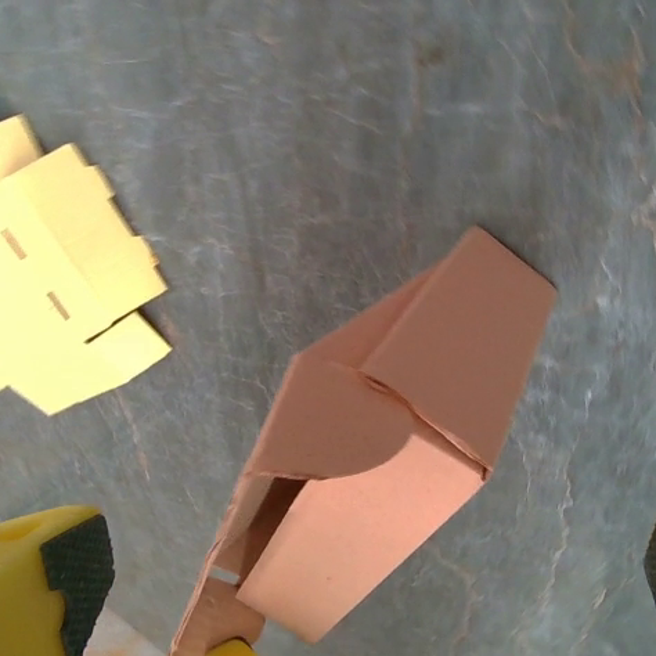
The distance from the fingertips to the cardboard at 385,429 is 3.4cm.
